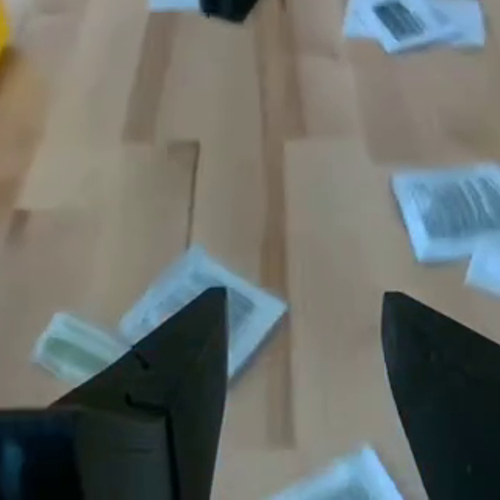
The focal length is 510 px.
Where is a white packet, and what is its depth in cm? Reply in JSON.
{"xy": [185, 285], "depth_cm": 21.5}
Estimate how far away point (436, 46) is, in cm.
31.4
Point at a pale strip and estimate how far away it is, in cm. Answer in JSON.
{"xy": [77, 347], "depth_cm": 20.0}
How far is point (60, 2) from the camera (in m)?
0.356
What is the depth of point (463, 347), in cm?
7.8
